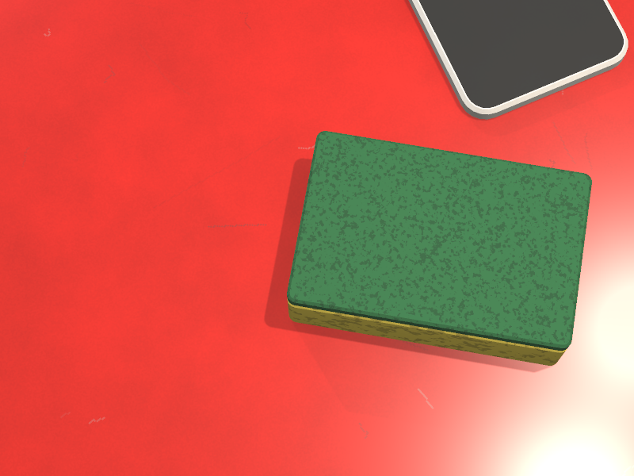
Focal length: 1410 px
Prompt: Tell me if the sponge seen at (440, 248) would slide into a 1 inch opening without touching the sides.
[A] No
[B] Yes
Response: A

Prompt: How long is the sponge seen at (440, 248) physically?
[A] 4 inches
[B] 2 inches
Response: A

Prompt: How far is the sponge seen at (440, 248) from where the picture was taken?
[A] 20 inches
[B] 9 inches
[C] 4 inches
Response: A

